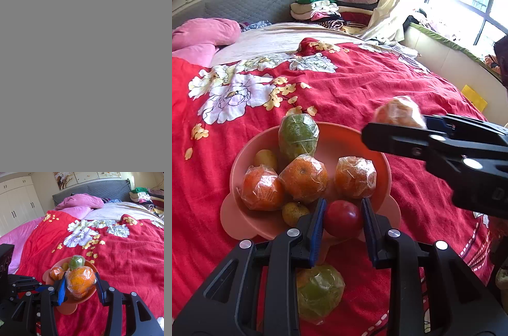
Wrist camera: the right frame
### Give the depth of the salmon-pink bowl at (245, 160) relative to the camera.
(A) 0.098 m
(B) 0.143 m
B

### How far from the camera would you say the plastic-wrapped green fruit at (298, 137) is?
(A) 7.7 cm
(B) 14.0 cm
B

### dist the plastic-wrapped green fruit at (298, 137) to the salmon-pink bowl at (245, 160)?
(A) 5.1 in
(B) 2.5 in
B

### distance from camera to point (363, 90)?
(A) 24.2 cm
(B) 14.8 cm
A

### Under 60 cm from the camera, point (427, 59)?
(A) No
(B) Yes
A

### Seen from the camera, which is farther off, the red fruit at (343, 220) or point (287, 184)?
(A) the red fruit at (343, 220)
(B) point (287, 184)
B

